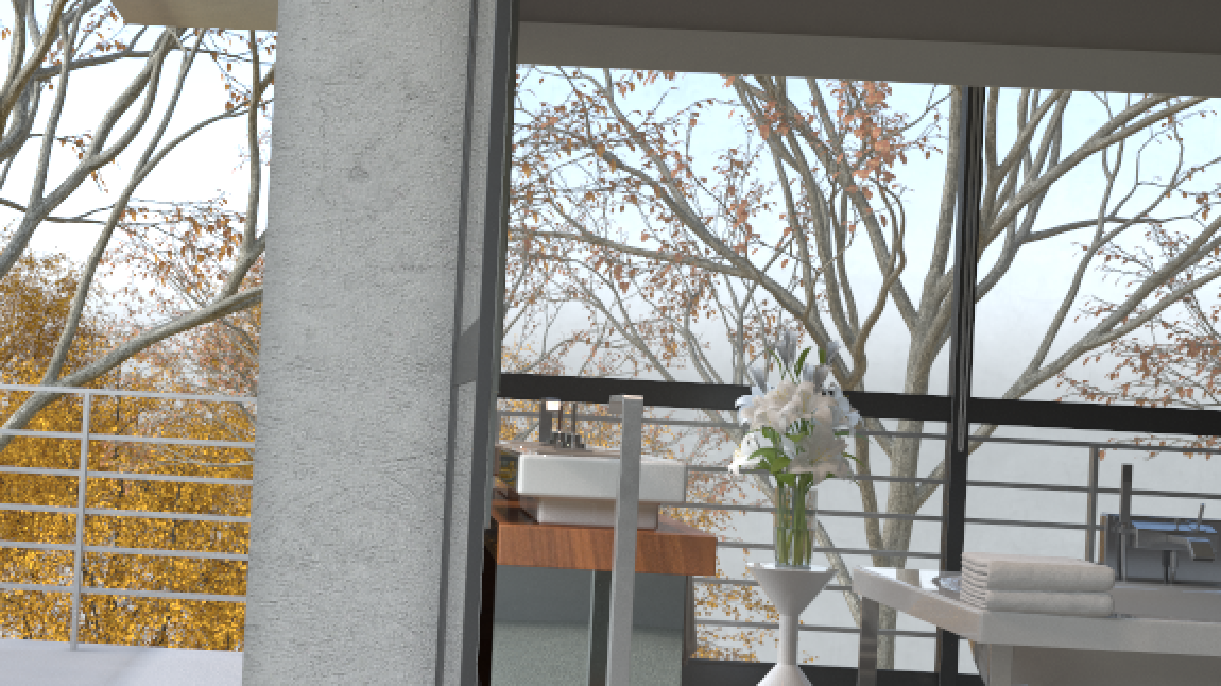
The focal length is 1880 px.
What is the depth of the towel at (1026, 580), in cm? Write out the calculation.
Edge pixels: (959, 579), (1112, 588)
Physical span ≈ 39.9 cm
Span in the image = sqrt((1112 - 959)^2 + (588 - 579)^2) = 153 px
Distance = focal length * physical span / span in the image = 1880 * 39.9 / 153 = 490.3 cm
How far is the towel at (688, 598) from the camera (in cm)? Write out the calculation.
Edge pixels: (689, 525), (690, 662)
Physical span ≈ 35.6 cm
Span in the image = sqrt((690 - 689)^2 + (662 - 525)^2) = 137 px
Distance = focal length * physical span / span in the image = 1880 * 35.6 / 137 = 488.5 cm
